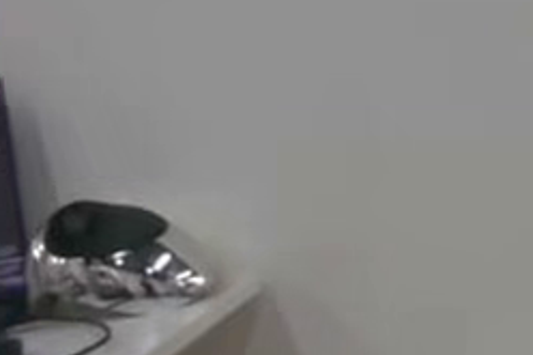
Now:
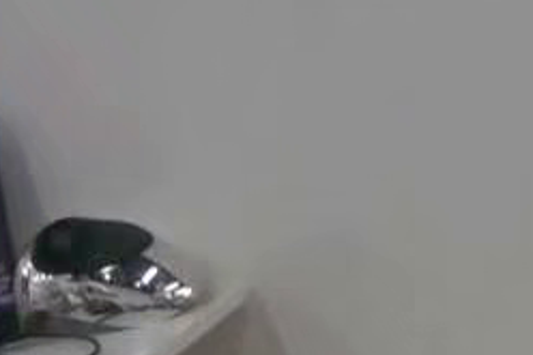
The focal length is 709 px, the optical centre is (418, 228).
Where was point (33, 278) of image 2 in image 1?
[45, 260]
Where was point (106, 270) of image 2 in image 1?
[118, 255]
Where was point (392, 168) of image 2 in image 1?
[412, 164]
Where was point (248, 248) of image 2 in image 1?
[262, 239]
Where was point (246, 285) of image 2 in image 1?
[258, 277]
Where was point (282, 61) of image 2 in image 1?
[305, 50]
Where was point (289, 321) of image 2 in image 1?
[300, 315]
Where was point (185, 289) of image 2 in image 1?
[198, 277]
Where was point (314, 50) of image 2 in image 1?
[338, 40]
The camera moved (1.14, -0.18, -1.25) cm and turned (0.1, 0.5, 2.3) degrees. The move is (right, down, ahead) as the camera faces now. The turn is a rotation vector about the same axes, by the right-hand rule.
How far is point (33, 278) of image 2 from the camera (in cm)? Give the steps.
In image 1: (45, 260)
Lens distortion: small
Corrected for the turn = (45, 260) rotated by (-0.1, -0.5, -2.3) degrees = (39, 277)
Disparity in x = 39 - 33 = 6 px, too small to triangulate
Depth ≈ 71.6 cm
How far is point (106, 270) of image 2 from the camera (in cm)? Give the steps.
In image 1: (118, 255)
Lens distortion: small
Corrected for the turn = (118, 255) rotated by (-0.1, -0.5, -2.3) degrees = (112, 269)
Disparity in x = 112 - 106 = 6 px, too small to triangulate
Depth ≈ 70.5 cm
